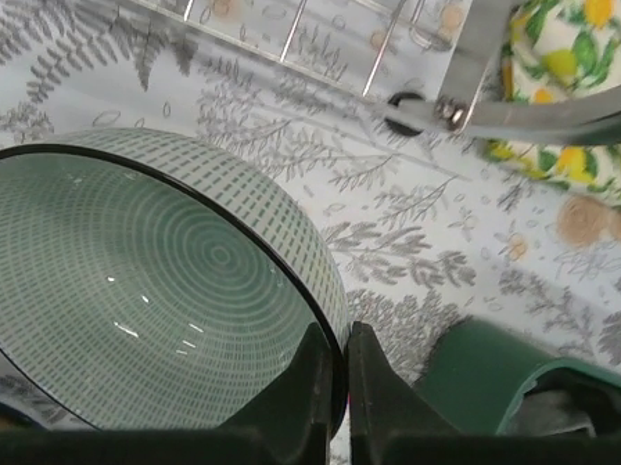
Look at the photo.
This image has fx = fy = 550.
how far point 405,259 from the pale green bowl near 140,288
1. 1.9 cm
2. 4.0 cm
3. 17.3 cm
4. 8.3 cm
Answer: 3
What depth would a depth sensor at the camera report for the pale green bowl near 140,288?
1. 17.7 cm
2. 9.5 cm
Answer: 1
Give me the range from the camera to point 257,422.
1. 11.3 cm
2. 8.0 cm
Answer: 2
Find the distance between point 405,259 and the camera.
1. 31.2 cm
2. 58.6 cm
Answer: 1
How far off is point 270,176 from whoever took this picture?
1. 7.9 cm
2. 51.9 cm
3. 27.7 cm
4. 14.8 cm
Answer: 3
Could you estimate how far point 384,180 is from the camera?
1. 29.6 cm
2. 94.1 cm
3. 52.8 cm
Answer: 1
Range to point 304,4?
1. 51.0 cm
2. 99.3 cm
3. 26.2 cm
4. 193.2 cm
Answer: 3
